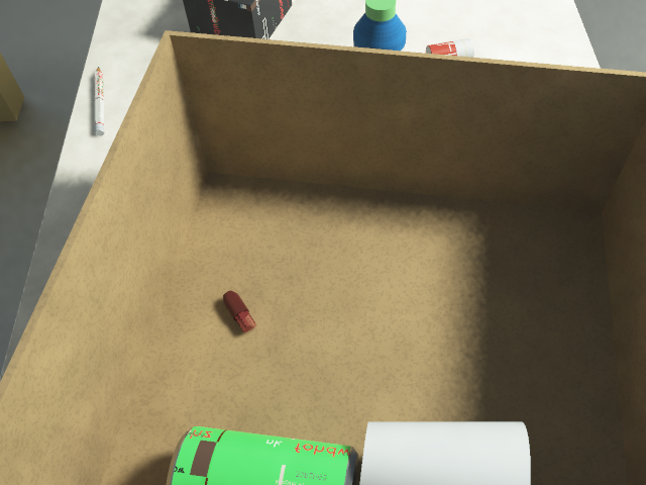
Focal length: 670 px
[request] How far is pixel (304, 192) from me, looking through this camera? Give it in inches. Return JSON.
[reply] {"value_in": 26.1}
[request] Distance of pixel (435, 281) from the lens? Give it in inches. Return JSON.
[reply] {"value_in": 23.5}
[request] What distance separates pixel (546, 175) from the pencil located at (99, 102)? Give it in inches. Return JSON.
[reply] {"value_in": 18.7}
[request] Compute the depth of the plug located at (238, 310) in camera coordinates. Give it in inches. Return JSON.
[reply] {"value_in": 22.5}
[request] Is pixel (644, 62) in front of the pencil located at (99, 102), as seen from the camera? Return JSON.
[reply] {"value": false}
[request] What's the depth to pixel (601, 220)? Give it in inches. Return JSON.
[reply] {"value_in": 24.6}
[request] camera to pixel (367, 106) distance pls
Give it in inches. Return JSON.
[reply] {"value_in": 22.5}
[request] camera to pixel (546, 175) distance pls
Give it in inches. Return JSON.
[reply] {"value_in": 23.7}
